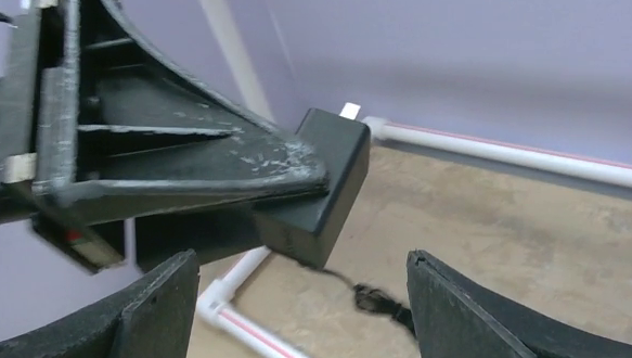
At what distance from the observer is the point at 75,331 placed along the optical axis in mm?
84

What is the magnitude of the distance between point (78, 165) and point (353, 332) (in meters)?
0.43

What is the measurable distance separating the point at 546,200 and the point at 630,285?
0.14 meters

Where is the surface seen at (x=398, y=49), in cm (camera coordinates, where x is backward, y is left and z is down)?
(-65.9, -11.4, -18.0)

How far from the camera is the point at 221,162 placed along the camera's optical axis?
0.16 m

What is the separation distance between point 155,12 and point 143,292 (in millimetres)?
601

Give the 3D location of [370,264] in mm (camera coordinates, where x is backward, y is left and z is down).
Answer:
(-586, -67, 106)

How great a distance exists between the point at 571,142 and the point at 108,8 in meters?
0.57

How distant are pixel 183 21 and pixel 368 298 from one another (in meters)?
0.45

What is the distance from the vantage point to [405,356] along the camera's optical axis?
482 mm

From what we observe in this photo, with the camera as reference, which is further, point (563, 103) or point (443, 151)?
point (443, 151)

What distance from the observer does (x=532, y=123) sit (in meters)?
0.60

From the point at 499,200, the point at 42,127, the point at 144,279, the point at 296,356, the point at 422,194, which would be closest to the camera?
the point at 144,279

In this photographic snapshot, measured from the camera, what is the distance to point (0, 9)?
1.612 ft

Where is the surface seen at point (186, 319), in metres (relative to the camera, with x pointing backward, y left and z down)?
(-0.134, 0.037, 0.040)

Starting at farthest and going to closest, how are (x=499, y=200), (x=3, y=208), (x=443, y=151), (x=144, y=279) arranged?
(x=443, y=151) → (x=499, y=200) → (x=3, y=208) → (x=144, y=279)

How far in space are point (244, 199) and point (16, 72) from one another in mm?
87

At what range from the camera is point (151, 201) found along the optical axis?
0.15m

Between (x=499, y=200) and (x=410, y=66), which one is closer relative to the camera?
(x=499, y=200)

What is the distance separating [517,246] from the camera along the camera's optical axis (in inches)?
21.21

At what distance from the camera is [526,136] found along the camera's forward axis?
0.62 m

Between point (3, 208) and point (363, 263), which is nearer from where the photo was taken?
point (3, 208)

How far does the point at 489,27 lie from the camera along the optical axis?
55.4cm
